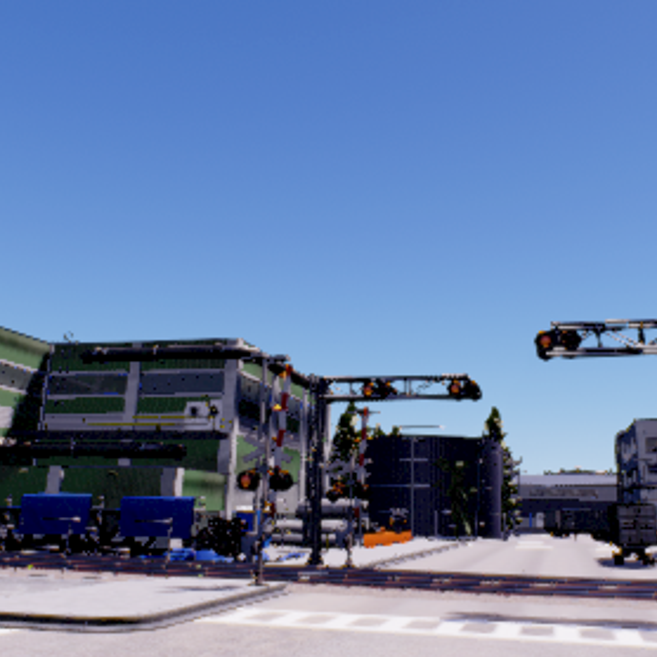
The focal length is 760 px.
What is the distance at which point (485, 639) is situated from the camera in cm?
1721

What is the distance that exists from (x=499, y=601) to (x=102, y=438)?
134 feet

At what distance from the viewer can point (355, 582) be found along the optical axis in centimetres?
2727

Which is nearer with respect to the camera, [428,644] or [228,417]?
[428,644]

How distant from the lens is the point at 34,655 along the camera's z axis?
14723 mm

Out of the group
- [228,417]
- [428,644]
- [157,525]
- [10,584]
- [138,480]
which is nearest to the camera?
[428,644]

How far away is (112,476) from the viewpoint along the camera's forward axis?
49409 mm

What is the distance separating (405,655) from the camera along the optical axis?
49.5ft

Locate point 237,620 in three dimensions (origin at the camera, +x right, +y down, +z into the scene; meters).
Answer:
(-2.21, 7.37, 19.75)

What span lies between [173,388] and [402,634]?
142 ft

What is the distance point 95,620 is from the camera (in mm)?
17884

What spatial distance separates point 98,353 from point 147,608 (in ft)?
138

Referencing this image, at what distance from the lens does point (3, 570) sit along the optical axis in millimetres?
30713

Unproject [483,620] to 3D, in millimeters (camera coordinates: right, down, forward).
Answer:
(4208, 7762, 20349)

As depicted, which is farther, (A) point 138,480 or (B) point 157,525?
(A) point 138,480

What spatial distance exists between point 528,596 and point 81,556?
22.1 m

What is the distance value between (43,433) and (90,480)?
942cm

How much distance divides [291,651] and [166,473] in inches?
1339

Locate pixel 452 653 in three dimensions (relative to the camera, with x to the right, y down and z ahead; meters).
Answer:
(2.55, 6.51, 15.40)

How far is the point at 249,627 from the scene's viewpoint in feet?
61.0

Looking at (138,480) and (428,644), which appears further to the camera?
(138,480)

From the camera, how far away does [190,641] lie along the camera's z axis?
1647 centimetres

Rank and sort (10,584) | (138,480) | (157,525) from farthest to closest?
(138,480) → (157,525) → (10,584)
